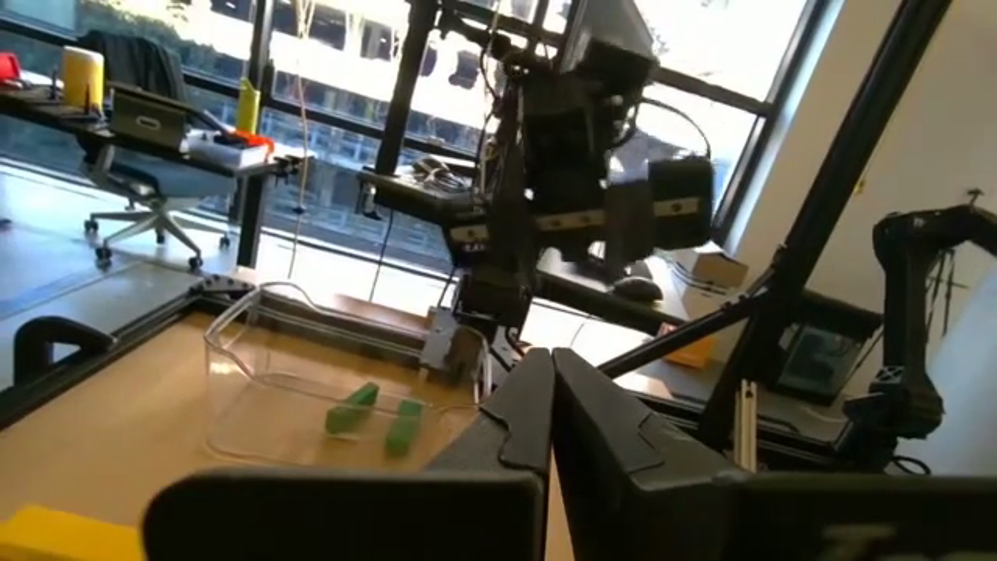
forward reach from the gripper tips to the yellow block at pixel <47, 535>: 15.7 centimeters
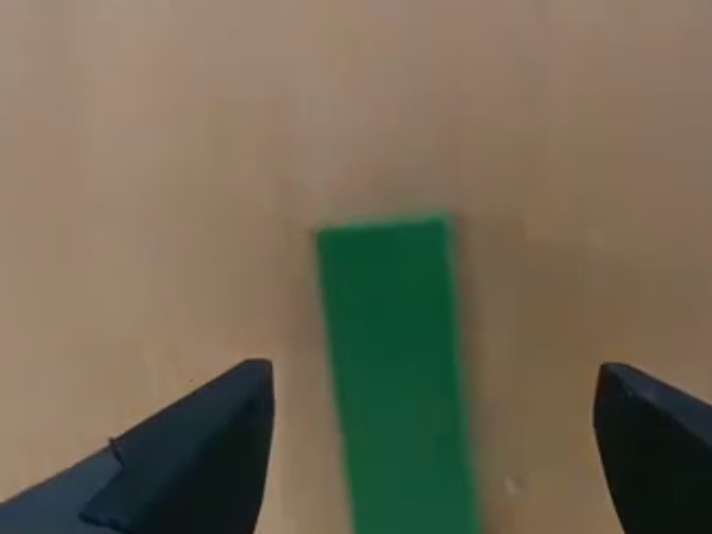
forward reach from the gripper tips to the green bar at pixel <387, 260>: 2.7 centimeters
